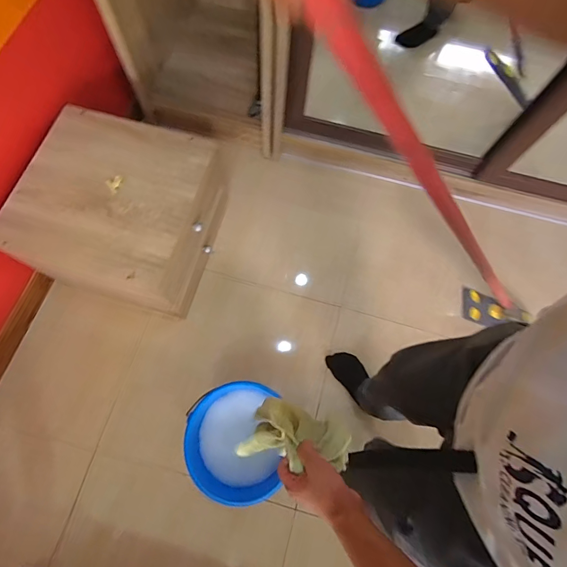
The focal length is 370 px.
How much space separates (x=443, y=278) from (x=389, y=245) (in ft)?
0.707

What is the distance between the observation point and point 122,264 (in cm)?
87.6

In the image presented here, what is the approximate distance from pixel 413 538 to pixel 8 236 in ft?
3.246

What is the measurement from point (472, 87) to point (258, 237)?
108.9 centimetres

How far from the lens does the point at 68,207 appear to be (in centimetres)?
89.4

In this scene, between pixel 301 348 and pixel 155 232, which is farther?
pixel 301 348

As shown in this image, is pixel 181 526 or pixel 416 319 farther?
pixel 416 319

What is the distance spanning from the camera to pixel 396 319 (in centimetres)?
122.8

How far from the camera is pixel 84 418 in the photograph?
111.5 cm

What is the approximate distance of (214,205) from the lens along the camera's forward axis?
45.02 inches

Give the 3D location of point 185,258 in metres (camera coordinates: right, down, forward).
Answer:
(-0.304, -0.081, 1.145)

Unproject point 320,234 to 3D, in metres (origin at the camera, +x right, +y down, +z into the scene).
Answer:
(0.129, -0.176, 1.283)

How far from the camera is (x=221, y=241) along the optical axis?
3.910ft

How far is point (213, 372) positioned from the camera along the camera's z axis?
114.7 cm

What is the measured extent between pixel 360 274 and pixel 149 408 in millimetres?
784

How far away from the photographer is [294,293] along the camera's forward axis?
1.231 m

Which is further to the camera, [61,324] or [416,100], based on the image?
[416,100]

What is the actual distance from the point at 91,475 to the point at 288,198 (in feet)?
3.339

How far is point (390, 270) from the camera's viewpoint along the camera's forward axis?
1.286m

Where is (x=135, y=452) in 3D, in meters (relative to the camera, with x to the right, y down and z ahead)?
(-0.420, 0.476, 1.090)

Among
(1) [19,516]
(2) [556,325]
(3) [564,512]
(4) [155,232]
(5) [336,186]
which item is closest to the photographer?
(3) [564,512]

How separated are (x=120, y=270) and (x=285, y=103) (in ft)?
2.370

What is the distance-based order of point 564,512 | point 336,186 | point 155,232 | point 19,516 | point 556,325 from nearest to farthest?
point 564,512
point 556,325
point 155,232
point 19,516
point 336,186
